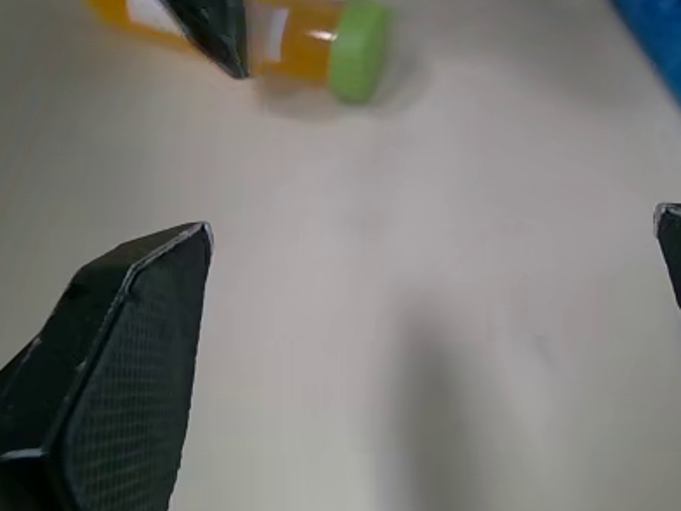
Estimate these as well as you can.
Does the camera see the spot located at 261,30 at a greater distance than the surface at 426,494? yes
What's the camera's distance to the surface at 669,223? 3.8 inches
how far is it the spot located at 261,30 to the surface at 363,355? 4.2 inches
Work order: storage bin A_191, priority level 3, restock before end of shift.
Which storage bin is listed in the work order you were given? A_191
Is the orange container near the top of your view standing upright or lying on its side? Lying on its side
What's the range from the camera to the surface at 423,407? 6.5 inches
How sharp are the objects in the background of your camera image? Blurry and out of focus
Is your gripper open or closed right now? My gripper is open, with its fingers spread wide apart.
